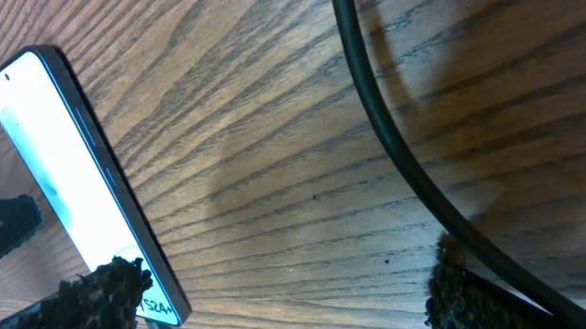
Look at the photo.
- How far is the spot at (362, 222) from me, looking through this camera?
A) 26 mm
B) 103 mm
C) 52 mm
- B
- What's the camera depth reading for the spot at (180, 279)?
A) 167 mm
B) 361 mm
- A
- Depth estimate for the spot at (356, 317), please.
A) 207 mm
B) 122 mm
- B
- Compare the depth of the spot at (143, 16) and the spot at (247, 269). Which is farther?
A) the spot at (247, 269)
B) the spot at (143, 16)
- A
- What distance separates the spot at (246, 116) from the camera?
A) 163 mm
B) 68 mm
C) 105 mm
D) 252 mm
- C
